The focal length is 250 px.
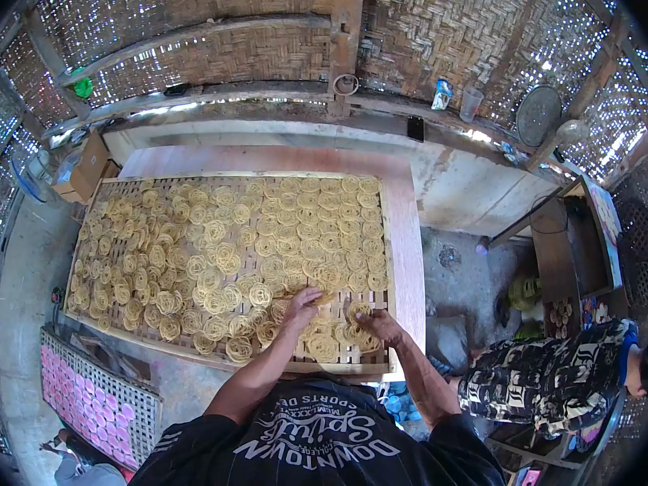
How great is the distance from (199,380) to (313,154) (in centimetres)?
127.9

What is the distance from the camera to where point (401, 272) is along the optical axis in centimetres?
69.6

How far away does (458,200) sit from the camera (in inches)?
47.17

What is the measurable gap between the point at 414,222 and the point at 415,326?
325 mm

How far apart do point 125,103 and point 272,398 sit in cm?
124.7

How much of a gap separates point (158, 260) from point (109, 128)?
2.678 ft

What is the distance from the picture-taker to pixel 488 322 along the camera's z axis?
1.268 m

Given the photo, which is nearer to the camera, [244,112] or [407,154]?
[244,112]

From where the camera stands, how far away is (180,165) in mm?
766

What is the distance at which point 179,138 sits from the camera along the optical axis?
2.845 ft

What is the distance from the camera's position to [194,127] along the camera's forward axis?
2.777ft

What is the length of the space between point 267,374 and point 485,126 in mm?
1089

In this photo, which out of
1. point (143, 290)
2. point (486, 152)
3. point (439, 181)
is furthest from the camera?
point (439, 181)

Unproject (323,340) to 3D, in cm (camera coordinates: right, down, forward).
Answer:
(0.1, 24.3, 59.0)

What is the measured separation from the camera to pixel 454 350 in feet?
3.778

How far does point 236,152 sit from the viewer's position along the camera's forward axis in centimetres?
81.5

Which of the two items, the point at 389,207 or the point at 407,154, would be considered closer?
the point at 389,207

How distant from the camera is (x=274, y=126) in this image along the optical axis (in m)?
0.853

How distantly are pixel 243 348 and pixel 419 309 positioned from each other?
49.0 centimetres

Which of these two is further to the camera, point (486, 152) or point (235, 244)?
point (486, 152)

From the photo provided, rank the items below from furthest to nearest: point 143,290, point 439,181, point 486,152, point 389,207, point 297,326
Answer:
point 439,181, point 486,152, point 389,207, point 143,290, point 297,326

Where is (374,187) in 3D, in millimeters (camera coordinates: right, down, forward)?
(164, -180, 779)

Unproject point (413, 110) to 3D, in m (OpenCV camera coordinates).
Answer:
(0.339, -0.488, 0.788)
